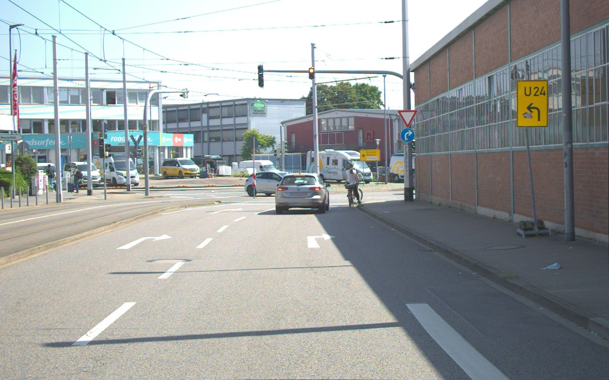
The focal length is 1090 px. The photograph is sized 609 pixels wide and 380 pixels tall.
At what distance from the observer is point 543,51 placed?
23216 millimetres

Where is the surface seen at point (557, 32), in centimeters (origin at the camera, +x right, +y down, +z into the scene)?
(512, -308, 2186)

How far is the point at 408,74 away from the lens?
174 feet

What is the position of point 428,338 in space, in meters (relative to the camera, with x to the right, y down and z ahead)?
(1.15, 1.38, 9.96)

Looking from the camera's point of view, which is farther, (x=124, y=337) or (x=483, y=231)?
(x=483, y=231)

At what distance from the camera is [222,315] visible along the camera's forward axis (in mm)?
11536

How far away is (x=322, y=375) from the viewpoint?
26.9 feet

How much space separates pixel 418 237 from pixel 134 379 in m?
17.2

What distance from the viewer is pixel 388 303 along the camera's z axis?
12.7m

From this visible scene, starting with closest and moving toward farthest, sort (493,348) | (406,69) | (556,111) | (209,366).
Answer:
(209,366) < (493,348) < (556,111) < (406,69)

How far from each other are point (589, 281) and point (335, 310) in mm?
3538

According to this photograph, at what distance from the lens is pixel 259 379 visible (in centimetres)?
804

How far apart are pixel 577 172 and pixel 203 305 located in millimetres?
8886

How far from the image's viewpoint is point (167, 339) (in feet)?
32.5

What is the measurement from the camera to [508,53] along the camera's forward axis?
27.1m

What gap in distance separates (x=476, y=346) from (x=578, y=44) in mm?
10749

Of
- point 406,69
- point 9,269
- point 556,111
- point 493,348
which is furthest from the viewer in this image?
point 406,69

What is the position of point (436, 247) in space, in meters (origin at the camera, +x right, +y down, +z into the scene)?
(2.62, 1.20, 21.25)

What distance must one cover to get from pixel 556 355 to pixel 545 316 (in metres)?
2.43

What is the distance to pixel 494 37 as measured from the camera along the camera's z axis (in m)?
29.0

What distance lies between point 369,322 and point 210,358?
8.50ft

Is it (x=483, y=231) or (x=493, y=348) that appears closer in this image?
(x=493, y=348)

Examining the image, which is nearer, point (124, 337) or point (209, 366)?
point (209, 366)
